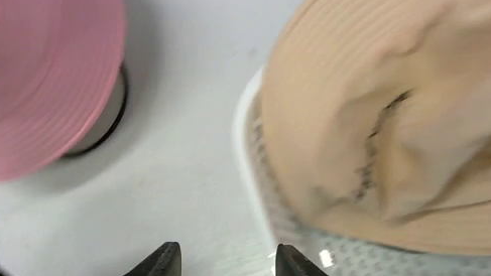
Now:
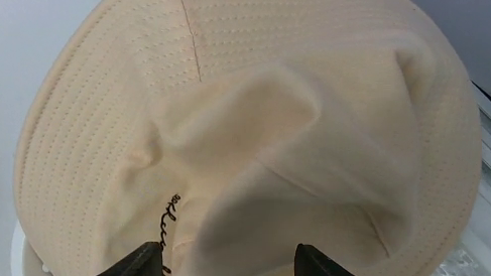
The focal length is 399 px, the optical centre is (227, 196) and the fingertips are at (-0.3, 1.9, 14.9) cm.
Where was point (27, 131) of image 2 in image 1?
out of view
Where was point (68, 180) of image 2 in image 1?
[332, 41]
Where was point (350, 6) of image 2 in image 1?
out of view
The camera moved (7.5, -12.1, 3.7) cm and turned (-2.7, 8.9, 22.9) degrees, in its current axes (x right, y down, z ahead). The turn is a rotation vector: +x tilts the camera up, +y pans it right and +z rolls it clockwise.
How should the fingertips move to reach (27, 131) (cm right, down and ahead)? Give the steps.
In image 1: out of view, so can't triangulate
Depth by eye: about 22.3 cm
Right of the camera = (x - centre x) * depth / focal length = (27 - 227) * 22.3 / 399 = -11.2 cm
Down from the camera = (y - centre y) * depth / focal length = (131 - 196) * 22.3 / 399 = -3.6 cm
Offset = (right, down, depth) - fingertips = (-11.2, -3.6, 22.3) - (-0.3, 1.9, 14.9) = (-10.9, -5.5, 7.4) cm
Between the fingers? no
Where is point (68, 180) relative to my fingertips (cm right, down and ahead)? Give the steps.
In image 1: (332, 41)
Lens distortion: small
With the camera's turn undone = (332, 41) rotated by (2.7, -8.9, -22.9) degrees = (199, 5)
Shift in y = 5 - 180 = -175 px
Pixels from centre = 5 - 196 = -191 px
Depth = (focal length * move down - pixels from centre * move ahead) / shift = (399 * (-12.1) - (-191) * 3.7) / (-175) = (-4827.9 - (-706.7)) / (-175) = -4121.2 / (-175) = 23.5 cm
Right of the camera = (x - centre x) * depth / focal length = (68 - 227) * 23.5 / 399 = -9.4 cm
Down from the camera = (y - centre y) * depth / focal length = (180 - 196) * 23.5 / 399 = -0.9 cm
Offset = (right, down, depth) - fingertips = (-9.4, -0.9, 23.5) - (-0.3, 1.9, 14.9) = (-9.1, -2.8, 8.6) cm
Between the fingers? no
